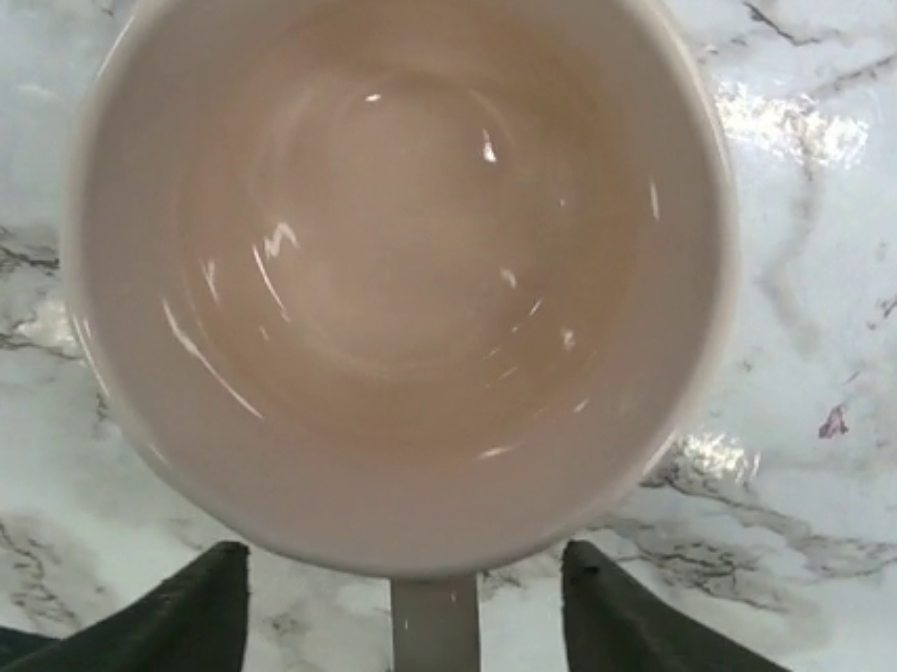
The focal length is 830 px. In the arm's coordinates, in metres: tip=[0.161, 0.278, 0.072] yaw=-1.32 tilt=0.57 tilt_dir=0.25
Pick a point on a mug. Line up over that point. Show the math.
Mug: at (421, 523)
Spot straight below the gripper: (404, 564)
Gap right in the image ~ 0.003 m
Gap up in the image ~ 0.017 m
Image right, in the arm's axes = (cos(yaw), sin(yaw)) = (cos(-1.32), sin(-1.32)) = (0.248, -0.969)
Image up, in the arm's axes = (-sin(yaw), cos(yaw)) = (0.969, 0.248)
Move = gap right * image right + gap up * image up = 0.003 * (0.248, -0.969) + 0.017 * (0.969, 0.248) = (0.017, 0.001) m
Target = tip + move = (0.161, 0.278) + (0.017, 0.001) = (0.178, 0.279) m
Length of the move = sqrt(0.017**2 + 0.001**2) = 0.017 m
Lined up to begin with (within 0.02 m)? 0.017 < 0.02, so yes
